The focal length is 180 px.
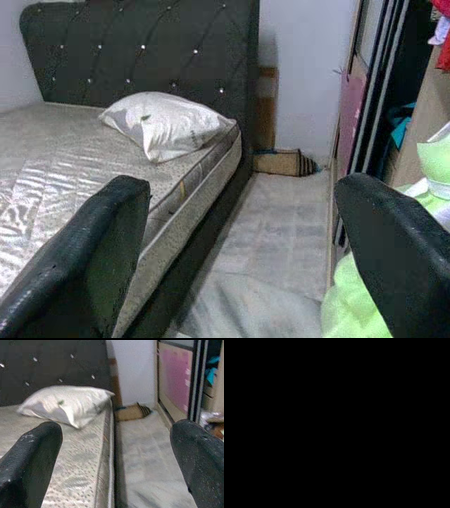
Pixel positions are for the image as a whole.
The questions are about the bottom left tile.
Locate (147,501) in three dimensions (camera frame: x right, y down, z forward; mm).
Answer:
(192, 417, 952)

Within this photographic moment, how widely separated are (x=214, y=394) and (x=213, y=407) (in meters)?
0.078

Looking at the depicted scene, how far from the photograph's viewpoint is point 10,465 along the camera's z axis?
0.195ft

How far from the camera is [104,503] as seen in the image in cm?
53.8

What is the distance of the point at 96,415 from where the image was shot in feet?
3.422

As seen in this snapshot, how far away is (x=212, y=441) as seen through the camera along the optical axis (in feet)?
0.240

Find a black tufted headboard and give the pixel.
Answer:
[32, 365]

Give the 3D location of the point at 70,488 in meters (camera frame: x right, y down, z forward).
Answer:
(-0.140, 0.217, 0.581)

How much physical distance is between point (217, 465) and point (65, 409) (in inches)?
36.70

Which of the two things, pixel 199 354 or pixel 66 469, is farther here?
pixel 199 354

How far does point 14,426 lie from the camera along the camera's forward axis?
1.072 metres

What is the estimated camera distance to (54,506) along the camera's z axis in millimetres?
527

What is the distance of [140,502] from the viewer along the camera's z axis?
0.951 metres

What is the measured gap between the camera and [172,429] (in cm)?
10.4

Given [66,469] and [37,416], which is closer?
[66,469]

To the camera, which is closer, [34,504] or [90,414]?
[34,504]

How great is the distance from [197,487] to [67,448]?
756 millimetres

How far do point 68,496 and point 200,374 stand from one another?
2.886 feet
